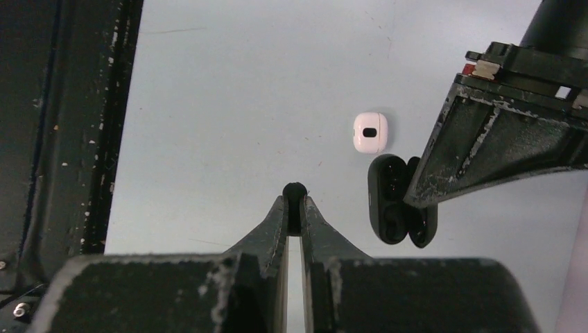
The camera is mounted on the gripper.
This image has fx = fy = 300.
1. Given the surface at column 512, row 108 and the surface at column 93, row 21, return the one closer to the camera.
the surface at column 512, row 108
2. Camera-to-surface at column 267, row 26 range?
37.0 cm
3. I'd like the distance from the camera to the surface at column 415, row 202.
19.3 cm
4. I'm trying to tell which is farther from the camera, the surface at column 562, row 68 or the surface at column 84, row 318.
the surface at column 562, row 68
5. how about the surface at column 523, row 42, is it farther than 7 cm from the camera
yep
